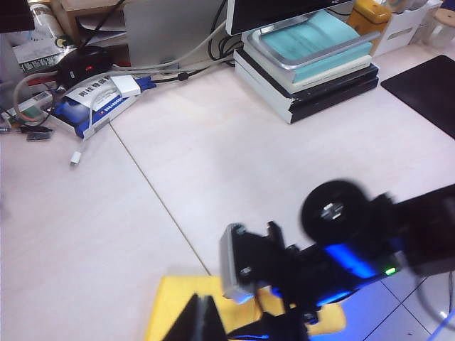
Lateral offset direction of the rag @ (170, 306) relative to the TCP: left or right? left
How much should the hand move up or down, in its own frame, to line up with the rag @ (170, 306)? 0.273m down
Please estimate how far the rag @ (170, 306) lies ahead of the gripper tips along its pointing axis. ~0.213m
